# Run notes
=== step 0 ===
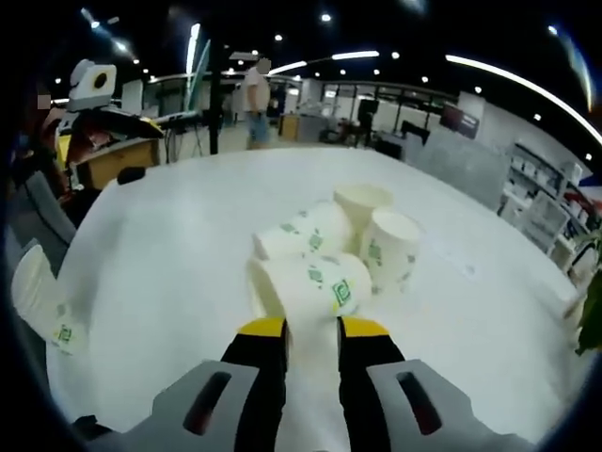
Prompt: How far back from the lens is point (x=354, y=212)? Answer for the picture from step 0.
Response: Approx. 19.1 cm

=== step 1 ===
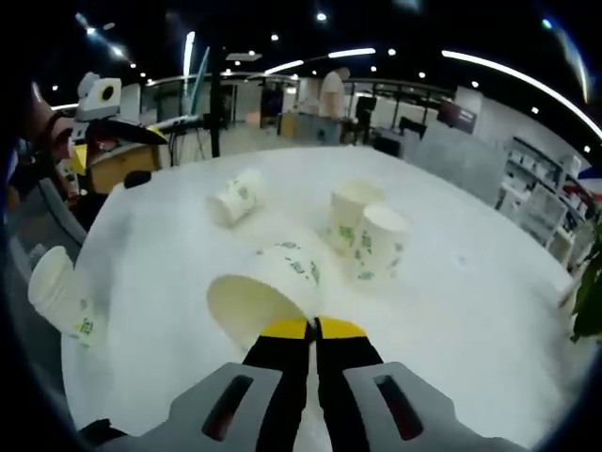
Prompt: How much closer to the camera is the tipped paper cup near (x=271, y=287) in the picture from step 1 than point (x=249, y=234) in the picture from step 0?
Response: 15.6 cm

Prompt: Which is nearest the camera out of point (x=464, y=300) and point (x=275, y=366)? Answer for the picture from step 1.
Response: Point (x=275, y=366)

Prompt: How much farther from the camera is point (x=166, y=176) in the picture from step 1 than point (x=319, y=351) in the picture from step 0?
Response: 30.6 cm

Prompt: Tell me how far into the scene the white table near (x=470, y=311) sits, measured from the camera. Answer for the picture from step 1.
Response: Approx. 18.2 cm

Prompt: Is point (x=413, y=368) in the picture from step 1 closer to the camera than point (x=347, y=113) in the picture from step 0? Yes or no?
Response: Yes

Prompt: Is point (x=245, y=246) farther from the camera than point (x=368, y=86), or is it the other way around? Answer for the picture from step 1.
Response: Point (x=368, y=86)

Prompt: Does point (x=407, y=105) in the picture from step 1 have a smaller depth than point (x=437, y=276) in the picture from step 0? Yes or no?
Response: No

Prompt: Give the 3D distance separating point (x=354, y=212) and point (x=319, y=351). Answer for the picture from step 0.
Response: Approx. 13.1 cm

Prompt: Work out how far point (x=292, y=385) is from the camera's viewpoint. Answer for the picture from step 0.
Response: Approx. 11.1 cm

